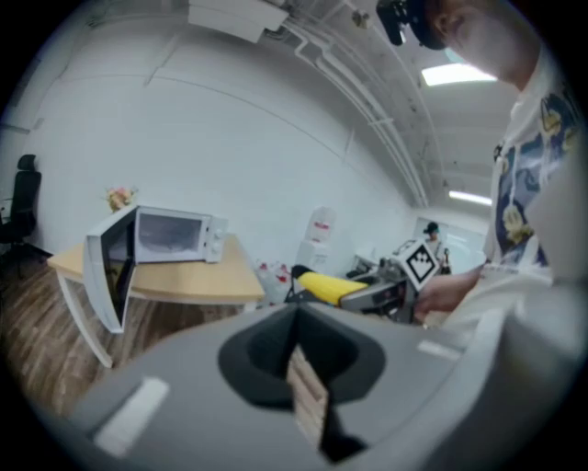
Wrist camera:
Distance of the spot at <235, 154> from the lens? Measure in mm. about 1209 mm
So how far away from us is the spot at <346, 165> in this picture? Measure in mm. about 2053 mm
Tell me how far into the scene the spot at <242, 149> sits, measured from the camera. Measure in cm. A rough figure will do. about 123 cm
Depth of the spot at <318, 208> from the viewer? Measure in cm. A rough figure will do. about 190 cm
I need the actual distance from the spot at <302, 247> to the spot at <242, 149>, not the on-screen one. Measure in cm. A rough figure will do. about 138 cm
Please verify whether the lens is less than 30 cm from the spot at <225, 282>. no
